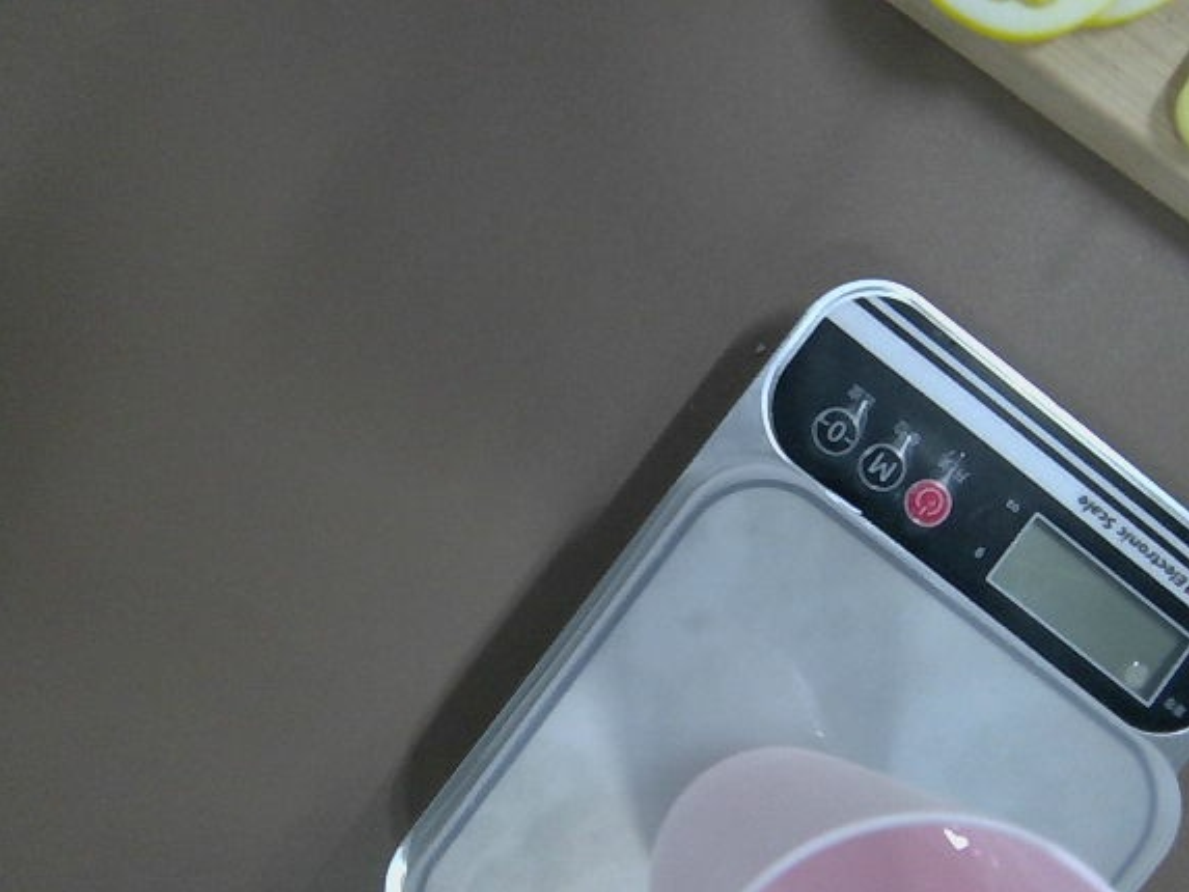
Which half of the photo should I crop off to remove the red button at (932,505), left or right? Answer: right
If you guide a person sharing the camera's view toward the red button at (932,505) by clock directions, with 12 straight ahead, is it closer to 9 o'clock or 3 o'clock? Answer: 3 o'clock
